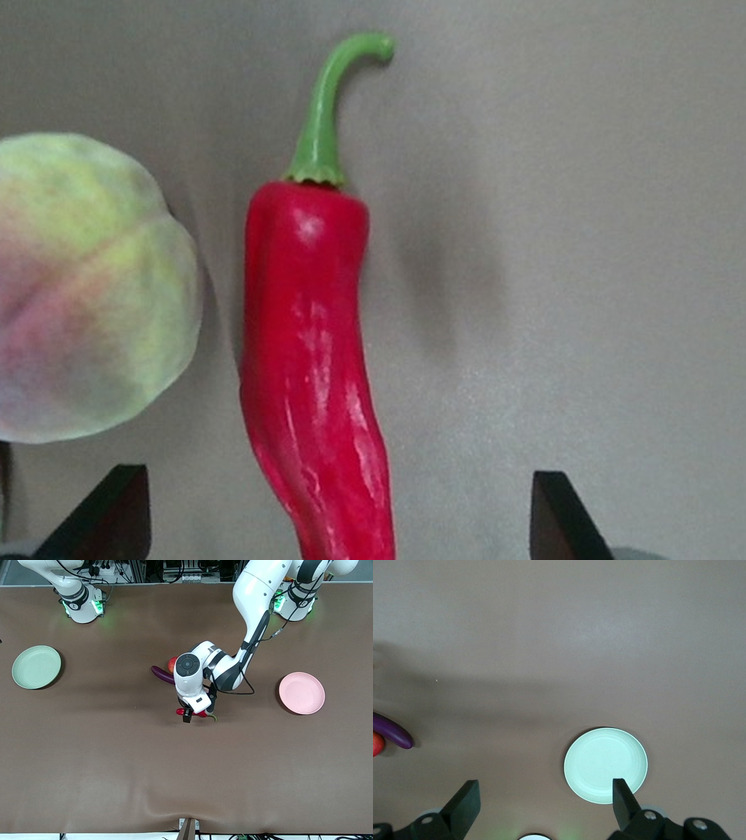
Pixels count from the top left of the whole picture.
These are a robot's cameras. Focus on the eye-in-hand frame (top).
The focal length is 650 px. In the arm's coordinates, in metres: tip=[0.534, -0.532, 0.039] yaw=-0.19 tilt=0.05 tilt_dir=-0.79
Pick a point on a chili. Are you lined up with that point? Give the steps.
Chili: pixel (314, 390)
Going straight down, the gripper lands at: (341, 499)
Error right in the picture ≈ -0.006 m
Error up in the picture ≈ 0.030 m
Picture right, in the arm's axes = (cos(yaw), sin(yaw)) = (cos(-0.19), sin(-0.19)) = (0.982, -0.189)
Picture up, in the arm's axes = (-sin(yaw), cos(yaw)) = (0.189, 0.982)
Move = error right × picture right + error up × picture up = -0.006 × (0.982, -0.189) + 0.030 × (0.189, 0.982) = (0.000, 0.031) m
Target = tip + move = (0.534, -0.532) + (0.000, 0.031) = (0.534, -0.501) m
Distance to move = √(0.000² + 0.031²) = 0.031 m
Lined up (within 0.02 m)? 0.031 ≥ 0.02, so no
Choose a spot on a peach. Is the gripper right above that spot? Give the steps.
Peach: pixel (28, 286)
Going straight down, the gripper lands at: (341, 499)
Error right in the picture ≈ -0.063 m
Error up in the picture ≈ 0.061 m
Picture right, in the arm's axes = (cos(yaw), sin(yaw)) = (cos(-0.19), sin(-0.19)) = (0.982, -0.189)
Picture up, in the arm's axes = (-sin(yaw), cos(yaw)) = (0.189, 0.982)
Move = error right × picture right + error up × picture up = -0.063 × (0.982, -0.189) + 0.061 × (0.189, 0.982) = (-0.050, 0.072) m
Target = tip + move = (0.534, -0.532) + (-0.050, 0.072) = (0.484, -0.460) m
Distance to move = √((-0.050)² + 0.072²) = 0.088 m
Lined up (within 0.02 m)? 0.088 ≥ 0.02, so no
